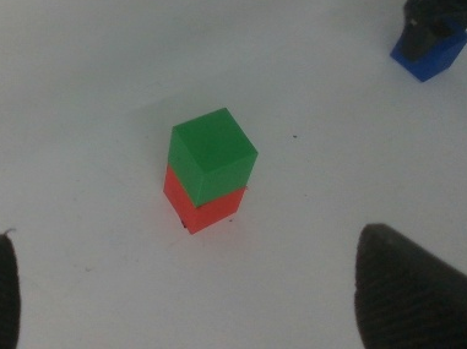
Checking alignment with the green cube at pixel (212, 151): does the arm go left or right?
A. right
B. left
A.
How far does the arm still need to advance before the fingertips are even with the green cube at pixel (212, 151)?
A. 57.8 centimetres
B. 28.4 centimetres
B.
